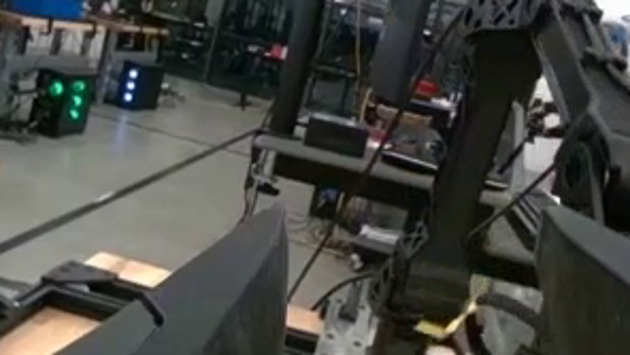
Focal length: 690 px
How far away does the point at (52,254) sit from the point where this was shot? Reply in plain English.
The point at (52,254) appears at a camera distance of 2987 mm.

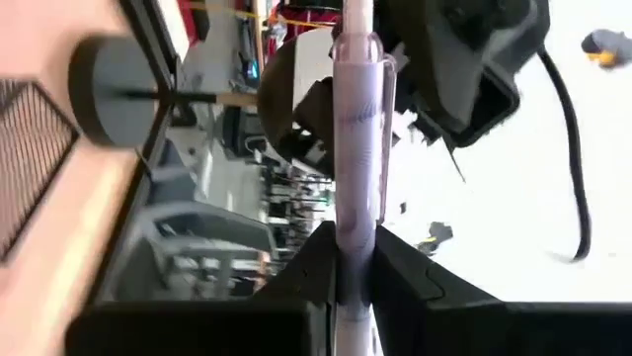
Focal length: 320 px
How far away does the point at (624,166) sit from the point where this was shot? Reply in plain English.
The point at (624,166) appears at a camera distance of 2074 mm.

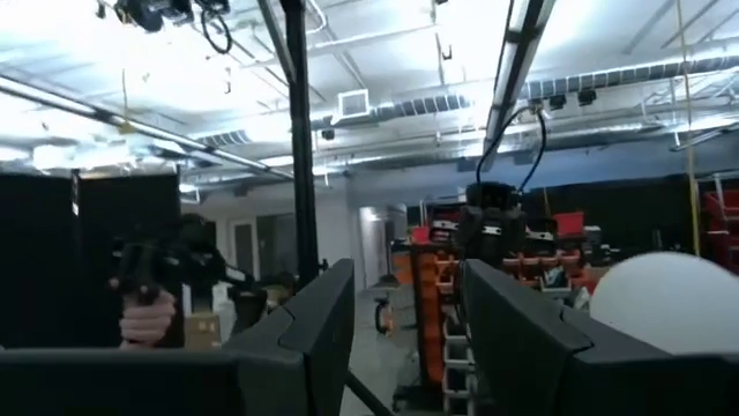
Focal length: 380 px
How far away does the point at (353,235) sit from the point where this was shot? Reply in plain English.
The point at (353,235) appears at a camera distance of 5359 mm.

